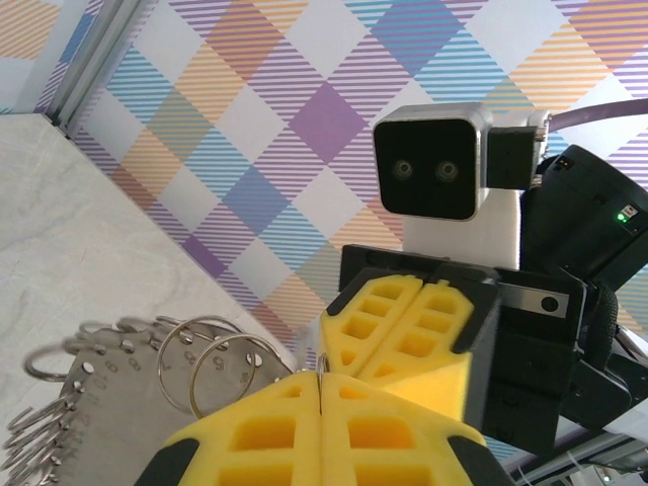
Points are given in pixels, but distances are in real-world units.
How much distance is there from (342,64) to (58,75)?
0.445 metres

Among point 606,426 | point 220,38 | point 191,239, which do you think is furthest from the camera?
point 191,239

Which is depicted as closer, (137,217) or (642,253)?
(642,253)

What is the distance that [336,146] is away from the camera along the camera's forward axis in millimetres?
614

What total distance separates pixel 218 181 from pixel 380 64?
318 millimetres

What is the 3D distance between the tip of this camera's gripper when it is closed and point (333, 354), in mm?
27

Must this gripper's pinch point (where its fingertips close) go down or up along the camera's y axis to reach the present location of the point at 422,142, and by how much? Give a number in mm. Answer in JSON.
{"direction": "up", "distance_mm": 75}

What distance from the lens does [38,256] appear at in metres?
0.455

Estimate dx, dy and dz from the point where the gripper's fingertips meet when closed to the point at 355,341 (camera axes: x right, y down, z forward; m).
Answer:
(0.011, -0.005, 0.031)

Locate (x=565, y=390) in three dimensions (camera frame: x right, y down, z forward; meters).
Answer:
(0.094, 0.056, 0.150)

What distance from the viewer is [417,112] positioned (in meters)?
0.155

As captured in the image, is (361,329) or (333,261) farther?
(333,261)

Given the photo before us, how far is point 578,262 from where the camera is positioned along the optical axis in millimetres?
203

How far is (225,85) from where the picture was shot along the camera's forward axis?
617 millimetres

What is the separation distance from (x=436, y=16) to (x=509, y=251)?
0.474m

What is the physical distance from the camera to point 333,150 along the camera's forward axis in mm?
617

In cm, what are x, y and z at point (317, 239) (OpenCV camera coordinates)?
(-0.1, -0.8, 67.1)

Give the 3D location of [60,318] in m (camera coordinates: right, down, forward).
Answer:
(-0.279, 0.080, 0.426)

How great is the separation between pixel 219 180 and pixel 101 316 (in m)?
0.298

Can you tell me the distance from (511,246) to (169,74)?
0.621 metres

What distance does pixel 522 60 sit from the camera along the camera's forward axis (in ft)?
1.713

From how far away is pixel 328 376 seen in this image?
3.41 inches

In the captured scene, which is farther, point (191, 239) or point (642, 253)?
point (191, 239)

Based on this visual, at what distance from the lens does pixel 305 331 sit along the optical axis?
0.737 metres

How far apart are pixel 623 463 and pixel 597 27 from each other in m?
0.674

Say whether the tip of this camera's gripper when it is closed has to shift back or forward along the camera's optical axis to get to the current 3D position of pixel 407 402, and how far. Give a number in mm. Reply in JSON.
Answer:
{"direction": "back", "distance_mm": 18}

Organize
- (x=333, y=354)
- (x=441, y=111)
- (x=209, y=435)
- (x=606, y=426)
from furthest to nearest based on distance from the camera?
1. (x=606, y=426)
2. (x=441, y=111)
3. (x=333, y=354)
4. (x=209, y=435)
